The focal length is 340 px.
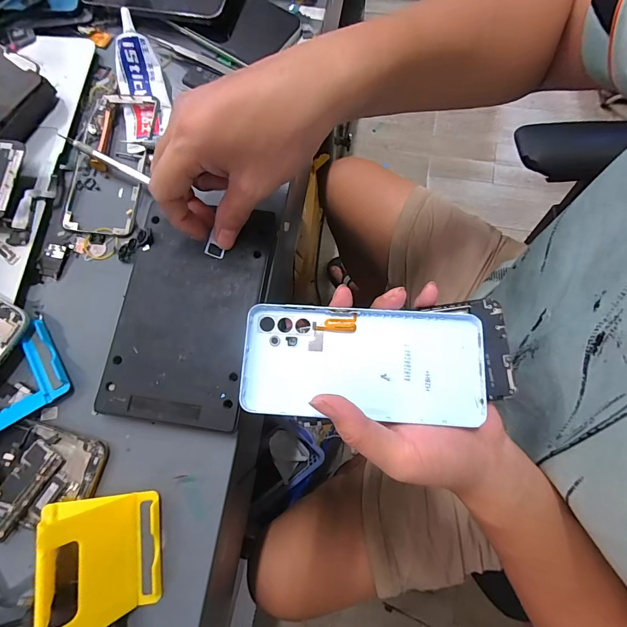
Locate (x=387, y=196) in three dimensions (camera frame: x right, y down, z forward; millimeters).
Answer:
(118, -188, 552)

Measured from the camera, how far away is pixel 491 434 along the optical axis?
0.241 meters

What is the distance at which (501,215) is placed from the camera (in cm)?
105.8

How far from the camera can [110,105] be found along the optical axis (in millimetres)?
329

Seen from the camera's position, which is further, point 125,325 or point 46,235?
point 46,235

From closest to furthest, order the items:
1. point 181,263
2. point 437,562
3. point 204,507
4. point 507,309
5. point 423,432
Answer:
point 423,432
point 204,507
point 181,263
point 507,309
point 437,562

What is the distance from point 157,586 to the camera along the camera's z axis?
233 millimetres

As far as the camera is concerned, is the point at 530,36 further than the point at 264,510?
No

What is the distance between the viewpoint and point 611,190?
0.256 metres

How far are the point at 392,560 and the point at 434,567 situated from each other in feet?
0.173

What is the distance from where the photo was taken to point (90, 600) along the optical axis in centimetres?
20.8

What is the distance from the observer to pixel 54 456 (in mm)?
256

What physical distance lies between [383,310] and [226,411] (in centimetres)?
13.5

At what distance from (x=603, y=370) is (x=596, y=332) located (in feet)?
0.086

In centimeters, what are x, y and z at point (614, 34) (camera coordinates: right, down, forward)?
(20.3, -18.9, 23.4)

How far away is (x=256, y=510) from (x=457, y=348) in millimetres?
618

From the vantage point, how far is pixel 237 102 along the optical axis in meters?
0.194

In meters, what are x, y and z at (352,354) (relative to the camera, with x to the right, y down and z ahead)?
(0.027, 0.029, 0.245)

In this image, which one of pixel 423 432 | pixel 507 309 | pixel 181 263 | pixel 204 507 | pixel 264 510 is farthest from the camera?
pixel 264 510

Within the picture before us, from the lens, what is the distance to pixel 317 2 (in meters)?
0.362

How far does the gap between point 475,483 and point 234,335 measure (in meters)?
0.195

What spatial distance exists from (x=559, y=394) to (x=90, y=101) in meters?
0.505

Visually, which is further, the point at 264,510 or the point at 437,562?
the point at 264,510
